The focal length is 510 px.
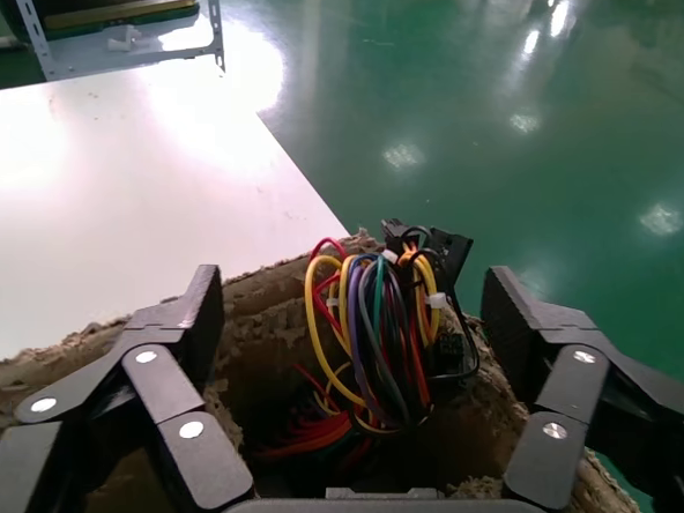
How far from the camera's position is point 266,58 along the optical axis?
223.0 centimetres

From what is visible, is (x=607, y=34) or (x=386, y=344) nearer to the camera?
(x=386, y=344)

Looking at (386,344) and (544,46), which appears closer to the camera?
(386,344)

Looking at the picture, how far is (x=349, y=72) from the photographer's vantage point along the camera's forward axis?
220.5 cm

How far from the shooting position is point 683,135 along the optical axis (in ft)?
6.796

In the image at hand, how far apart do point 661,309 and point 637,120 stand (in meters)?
1.031

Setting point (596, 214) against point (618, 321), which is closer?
point (618, 321)

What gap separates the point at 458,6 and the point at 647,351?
2181mm

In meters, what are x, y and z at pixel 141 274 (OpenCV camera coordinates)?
(-0.220, 0.020, 0.542)

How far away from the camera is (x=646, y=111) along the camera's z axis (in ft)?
7.162

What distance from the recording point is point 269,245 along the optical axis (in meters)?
0.588

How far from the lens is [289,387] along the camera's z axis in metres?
0.217

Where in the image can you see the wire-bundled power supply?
[370,336]

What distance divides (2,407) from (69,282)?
0.416 metres

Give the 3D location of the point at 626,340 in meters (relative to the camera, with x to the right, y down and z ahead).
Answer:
(0.750, 0.222, 1.356)

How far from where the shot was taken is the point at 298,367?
211 millimetres

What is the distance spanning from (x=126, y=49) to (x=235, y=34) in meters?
1.089

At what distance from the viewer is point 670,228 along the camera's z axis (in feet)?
5.504
